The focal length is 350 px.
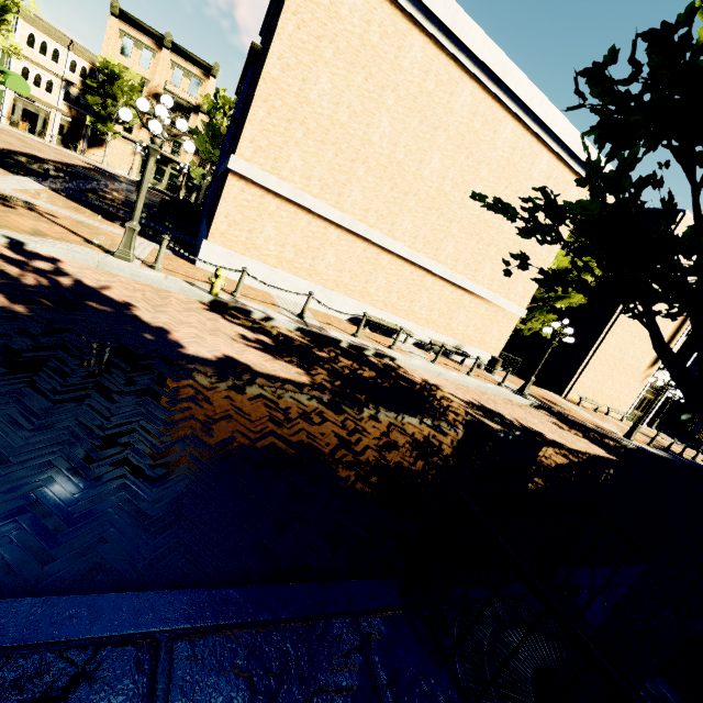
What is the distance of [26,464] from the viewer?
8.82 feet

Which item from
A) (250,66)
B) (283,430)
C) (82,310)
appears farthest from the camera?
(250,66)

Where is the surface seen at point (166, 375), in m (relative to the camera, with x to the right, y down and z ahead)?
(-2.48, 0.32, 4.71)

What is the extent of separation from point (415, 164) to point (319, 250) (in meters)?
4.64

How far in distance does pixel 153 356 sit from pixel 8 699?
4.03 m

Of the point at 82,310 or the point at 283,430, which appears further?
the point at 82,310

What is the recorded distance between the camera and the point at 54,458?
111 inches

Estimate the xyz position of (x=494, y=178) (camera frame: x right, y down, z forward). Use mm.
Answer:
(5662, -6833, 13883)

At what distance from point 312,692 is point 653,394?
3272cm

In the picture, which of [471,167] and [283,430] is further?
[471,167]

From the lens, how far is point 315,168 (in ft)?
37.5

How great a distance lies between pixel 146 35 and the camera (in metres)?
37.8

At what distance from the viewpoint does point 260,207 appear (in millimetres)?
11305

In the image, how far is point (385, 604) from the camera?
2711 millimetres

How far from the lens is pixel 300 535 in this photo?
10.4 feet

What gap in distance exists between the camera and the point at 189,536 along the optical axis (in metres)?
2.71

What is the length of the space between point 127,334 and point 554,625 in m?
6.30

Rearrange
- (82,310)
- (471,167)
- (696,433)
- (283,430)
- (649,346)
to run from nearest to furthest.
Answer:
(283,430)
(82,310)
(471,167)
(649,346)
(696,433)

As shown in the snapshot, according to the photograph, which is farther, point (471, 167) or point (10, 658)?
point (471, 167)

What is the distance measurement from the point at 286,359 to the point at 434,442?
334cm

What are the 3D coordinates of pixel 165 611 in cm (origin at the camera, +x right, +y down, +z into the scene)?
(-108, 151, 204)

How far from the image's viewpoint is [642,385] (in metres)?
24.2

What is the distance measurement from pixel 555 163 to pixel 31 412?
18.2 meters
